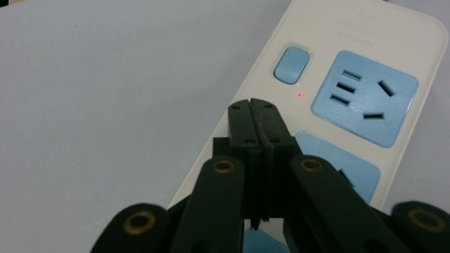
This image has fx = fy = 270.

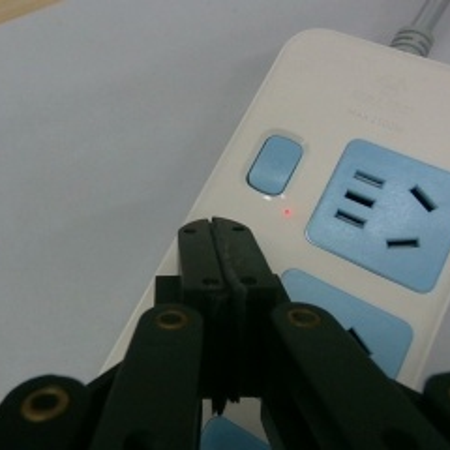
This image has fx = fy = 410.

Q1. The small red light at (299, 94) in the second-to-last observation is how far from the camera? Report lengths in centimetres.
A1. Approximately 11.5 centimetres.

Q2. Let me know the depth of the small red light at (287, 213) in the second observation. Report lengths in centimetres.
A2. Looks like 11.2 centimetres.

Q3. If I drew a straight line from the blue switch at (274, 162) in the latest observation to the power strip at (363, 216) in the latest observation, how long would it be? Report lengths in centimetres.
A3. Just about 2.8 centimetres.

